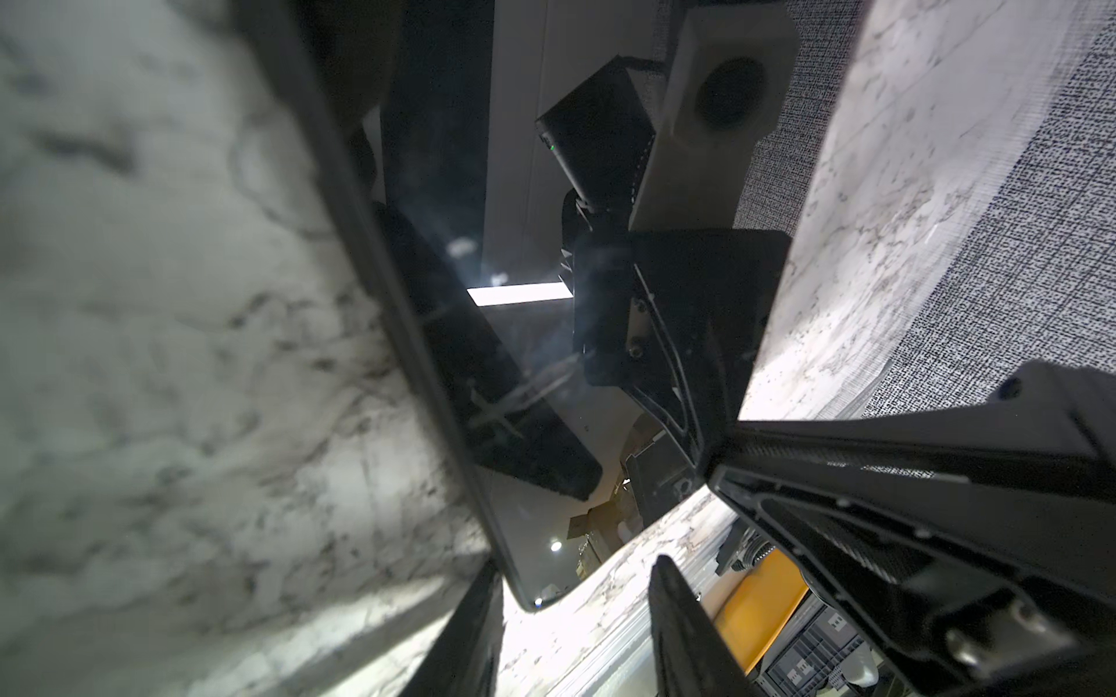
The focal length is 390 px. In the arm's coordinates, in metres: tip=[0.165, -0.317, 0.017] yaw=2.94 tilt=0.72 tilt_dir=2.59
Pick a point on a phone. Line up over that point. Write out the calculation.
Phone: pixel (537, 594)
Spot straight below the gripper: (544, 548)
Gap right in the picture ≈ -0.003 m
Gap up in the picture ≈ -0.018 m
Picture right, in the arm's axes = (cos(yaw), sin(yaw)) = (cos(2.94), sin(2.94)) = (-0.980, 0.200)
Picture up, in the arm's axes = (-sin(yaw), cos(yaw)) = (-0.200, -0.980)
Move = gap right · picture right + gap up · picture up = -0.003 · (-0.980, 0.200) + (-0.018) · (-0.200, -0.980) = (0.007, 0.017) m
Target = tip + move = (0.165, -0.317) + (0.007, 0.017) = (0.172, -0.300) m
Distance to move = √(0.007² + 0.017²) = 0.018 m
Already lined up (within 0.02 m)? 0.018 < 0.02, so yes
